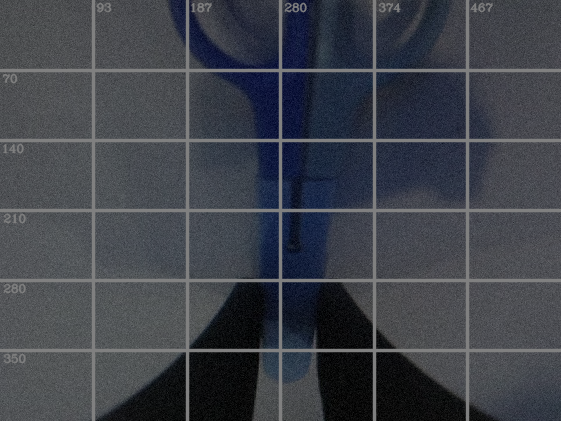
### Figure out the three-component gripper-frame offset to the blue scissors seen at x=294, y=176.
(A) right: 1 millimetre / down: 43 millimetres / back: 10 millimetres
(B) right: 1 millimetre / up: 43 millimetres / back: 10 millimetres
B

